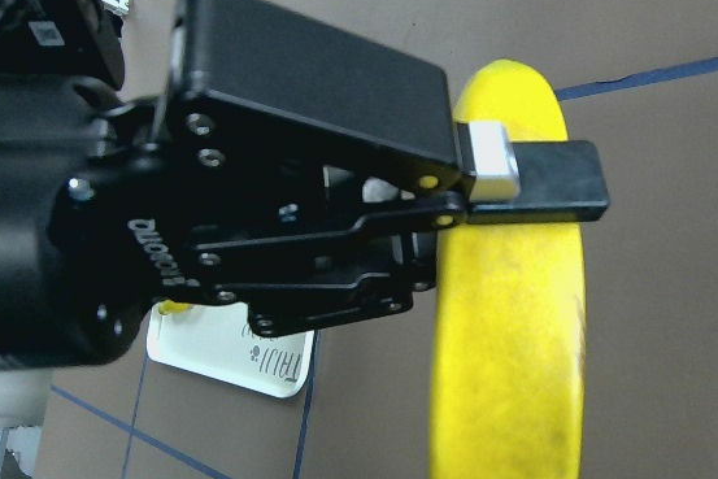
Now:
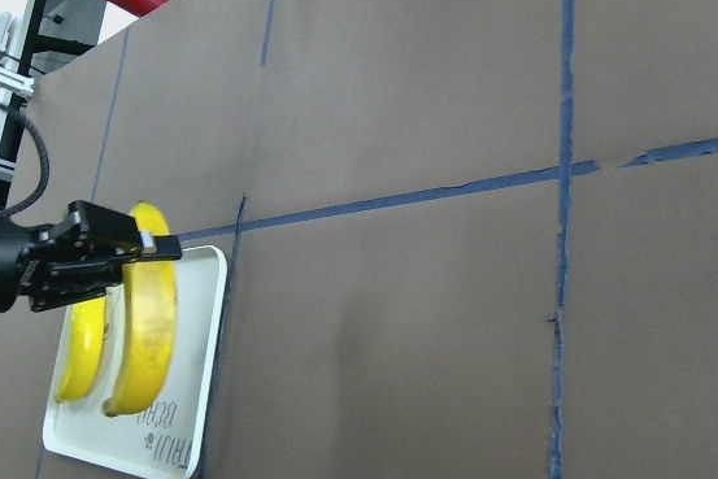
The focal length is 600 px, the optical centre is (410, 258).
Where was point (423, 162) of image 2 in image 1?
[573, 55]
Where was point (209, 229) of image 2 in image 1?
hidden
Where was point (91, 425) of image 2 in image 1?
[194, 336]
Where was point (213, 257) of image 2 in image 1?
hidden
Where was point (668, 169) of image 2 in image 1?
out of view
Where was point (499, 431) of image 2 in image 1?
[663, 352]
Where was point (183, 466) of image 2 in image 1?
[291, 379]
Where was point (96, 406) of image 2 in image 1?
[201, 319]
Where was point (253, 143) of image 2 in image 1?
hidden
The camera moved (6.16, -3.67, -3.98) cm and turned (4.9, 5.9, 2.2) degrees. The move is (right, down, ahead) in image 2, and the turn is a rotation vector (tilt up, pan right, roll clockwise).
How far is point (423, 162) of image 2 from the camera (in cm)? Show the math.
Same point in image 1: (573, 55)
Lens distortion: small
With the camera's turn undone = (573, 55) rotated by (-4.9, -5.9, -2.2) degrees = (499, 110)
Disparity in x = 499 - 423 = 76 px
Pixels from centre = 499 - 410 = 89 px
Depth = (focal length · move right - pixels from centre · move ahead) / disparity = (600 · 6.16 - 89 · (-3.98)) / 76 = (3696 - (-354.22)) / 76 = 4050.22 / 76 = 53.3 cm
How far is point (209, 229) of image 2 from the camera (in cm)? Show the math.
Same point in image 1: hidden, so can't triangulate
Depth by eye ≈ 73.1 cm
